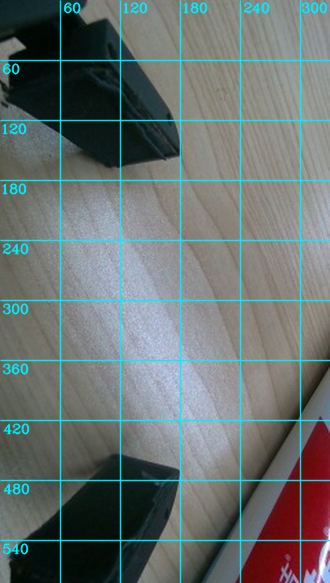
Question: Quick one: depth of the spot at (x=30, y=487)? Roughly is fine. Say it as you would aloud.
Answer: eighty-nine millimetres

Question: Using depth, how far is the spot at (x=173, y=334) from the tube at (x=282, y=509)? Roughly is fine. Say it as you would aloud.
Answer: seventy-two millimetres

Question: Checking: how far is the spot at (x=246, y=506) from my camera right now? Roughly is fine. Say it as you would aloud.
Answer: one hundred thirteen millimetres

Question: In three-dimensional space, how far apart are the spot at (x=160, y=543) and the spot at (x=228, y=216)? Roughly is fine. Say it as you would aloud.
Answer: one hundred twenty-one millimetres

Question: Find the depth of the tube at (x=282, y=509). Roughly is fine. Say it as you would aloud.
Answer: one hundred three millimetres

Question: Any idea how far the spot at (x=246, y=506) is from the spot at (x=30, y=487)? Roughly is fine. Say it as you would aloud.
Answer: seventy-nine millimetres

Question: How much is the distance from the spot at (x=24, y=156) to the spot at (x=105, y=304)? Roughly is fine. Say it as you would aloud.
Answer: fifty millimetres

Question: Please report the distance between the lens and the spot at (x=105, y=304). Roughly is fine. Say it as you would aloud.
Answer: ninety-six millimetres

